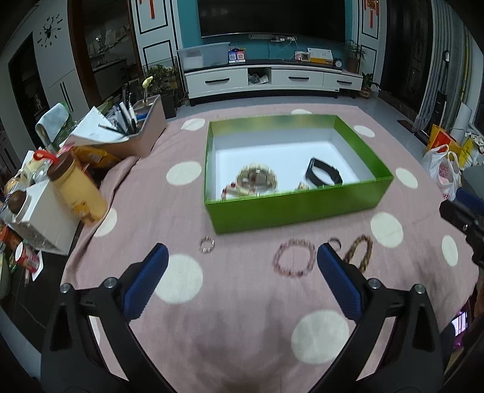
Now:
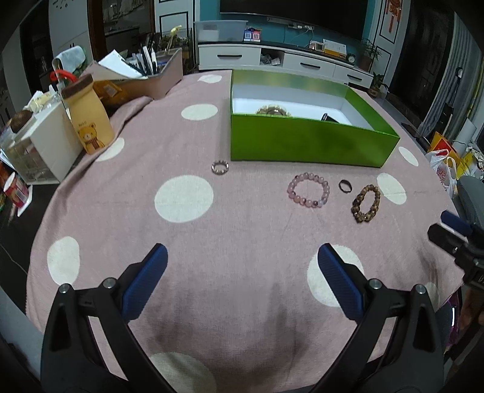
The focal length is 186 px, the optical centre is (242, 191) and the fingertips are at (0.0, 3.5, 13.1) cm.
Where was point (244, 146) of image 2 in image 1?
[227, 222]
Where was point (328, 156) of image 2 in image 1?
[316, 213]
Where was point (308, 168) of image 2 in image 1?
[295, 231]
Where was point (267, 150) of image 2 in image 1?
[250, 223]
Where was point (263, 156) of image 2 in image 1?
[248, 227]
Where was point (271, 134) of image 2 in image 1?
[253, 210]
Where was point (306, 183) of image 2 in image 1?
[292, 251]
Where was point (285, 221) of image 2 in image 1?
[271, 295]
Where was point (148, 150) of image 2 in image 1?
[139, 225]
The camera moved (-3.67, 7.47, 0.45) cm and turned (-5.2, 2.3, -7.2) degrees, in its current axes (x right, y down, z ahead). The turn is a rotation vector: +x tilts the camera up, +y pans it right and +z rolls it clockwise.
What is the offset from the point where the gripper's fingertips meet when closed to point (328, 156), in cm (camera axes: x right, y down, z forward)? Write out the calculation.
Same point in image 1: (316, 213)
Lens distortion: too large to triangulate
Depth ≈ 24.9 cm
Right of the camera ≈ 12.6 cm
Down from the camera ≈ -5.2 cm
Offset = (right, down, depth) − fingertips = (12.6, -5.2, 24.9) − (0.0, 3.5, 13.1) = (12.6, -8.7, 11.8) cm
Between the fingers? no
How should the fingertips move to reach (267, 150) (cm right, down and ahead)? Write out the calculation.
Same point in image 1: (250, 223)
Lens distortion: small
Without the rotation = (250, 223) rotated by (5.2, -2.3, 7.2) degrees = (240, 206)
Shift in y = 206 − 150 = 56 px
Pixels from centre = 206 − 191 = 15 px
Depth = (focal length × move down − pixels from centre × move ahead) / shift = (186 × 7.47 − 15 × 0.45) / 56 = (1389.42 − 6.75) / 56 = 1382.67 / 56 = 24.7 cm
Right of the camera ≈ 3.5 cm
Down from the camera ≈ -5.6 cm
Offset = (right, down, depth) − fingertips = (3.5, -5.6, 24.7) − (0.0, 3.5, 13.1) = (3.5, -9.1, 11.6) cm
Between the fingers? no
